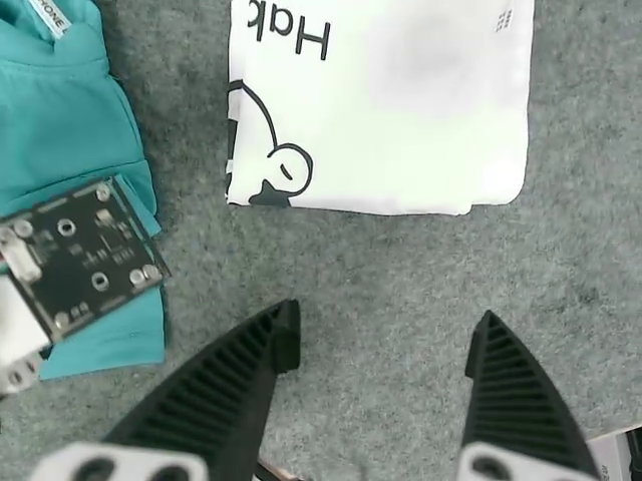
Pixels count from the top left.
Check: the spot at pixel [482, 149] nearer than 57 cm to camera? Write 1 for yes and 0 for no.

1

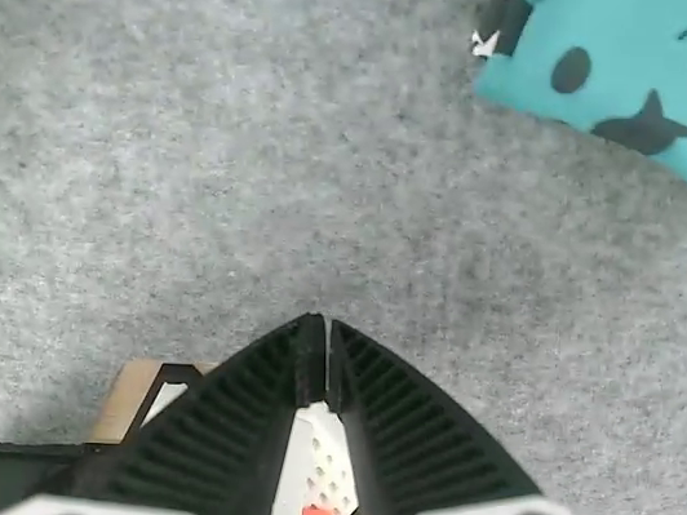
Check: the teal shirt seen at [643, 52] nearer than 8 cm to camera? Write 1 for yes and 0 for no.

0

